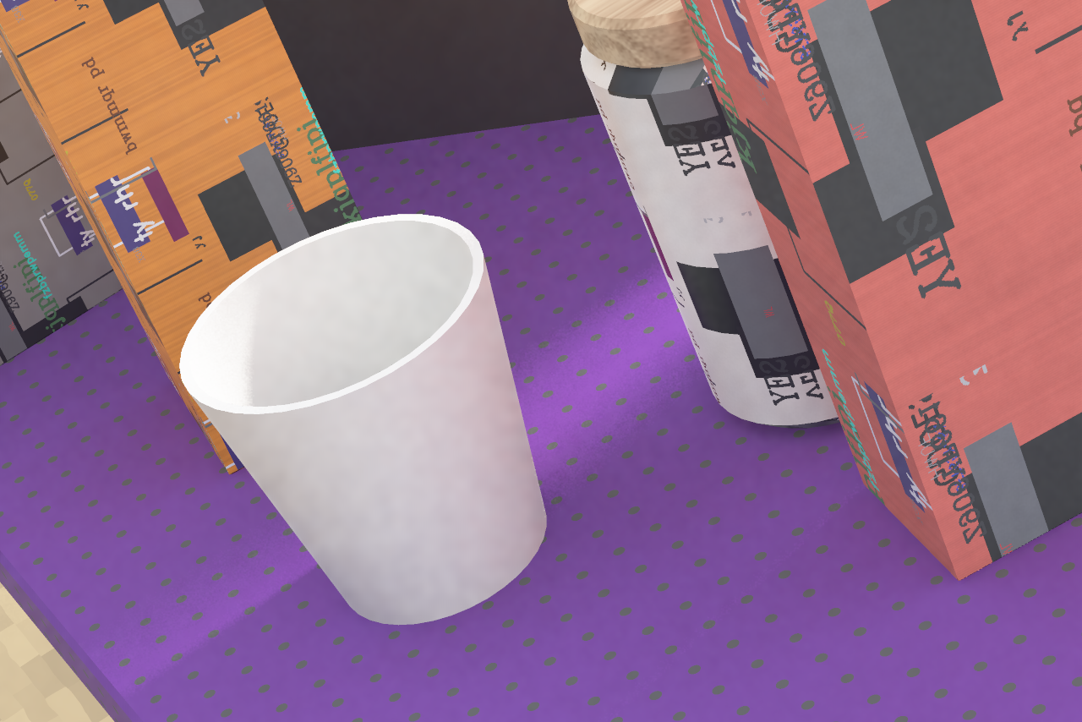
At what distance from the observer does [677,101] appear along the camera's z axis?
0.845 m

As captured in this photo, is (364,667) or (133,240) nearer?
(364,667)

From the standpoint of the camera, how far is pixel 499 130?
1.110 metres

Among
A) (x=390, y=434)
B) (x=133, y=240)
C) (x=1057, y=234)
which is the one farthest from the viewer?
(x=133, y=240)

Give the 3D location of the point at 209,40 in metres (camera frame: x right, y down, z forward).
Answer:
(-0.093, -0.090, 0.933)

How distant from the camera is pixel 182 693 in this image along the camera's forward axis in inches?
35.87

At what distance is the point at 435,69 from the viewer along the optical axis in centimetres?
110.5

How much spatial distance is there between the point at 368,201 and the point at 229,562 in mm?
187

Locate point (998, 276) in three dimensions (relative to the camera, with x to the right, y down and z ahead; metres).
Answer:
(0.110, -0.020, 0.797)

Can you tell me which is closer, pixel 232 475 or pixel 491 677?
pixel 491 677

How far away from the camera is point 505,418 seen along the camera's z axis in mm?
882

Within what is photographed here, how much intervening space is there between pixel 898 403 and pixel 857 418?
0.045m

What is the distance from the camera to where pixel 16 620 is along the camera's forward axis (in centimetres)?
215.5

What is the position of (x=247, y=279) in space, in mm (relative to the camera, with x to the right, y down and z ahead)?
(-81, -22, 909)

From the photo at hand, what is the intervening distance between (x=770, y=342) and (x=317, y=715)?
156mm

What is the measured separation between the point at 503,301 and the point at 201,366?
0.507 ft

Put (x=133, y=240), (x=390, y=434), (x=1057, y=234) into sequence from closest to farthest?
(x=1057, y=234), (x=390, y=434), (x=133, y=240)

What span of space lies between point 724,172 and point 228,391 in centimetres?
15.0

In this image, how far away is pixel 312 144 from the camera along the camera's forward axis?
3.143ft

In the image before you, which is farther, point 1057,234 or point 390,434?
point 390,434

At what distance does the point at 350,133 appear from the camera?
1.133 m

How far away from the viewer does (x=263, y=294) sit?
91.2 cm

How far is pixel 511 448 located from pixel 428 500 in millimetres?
30
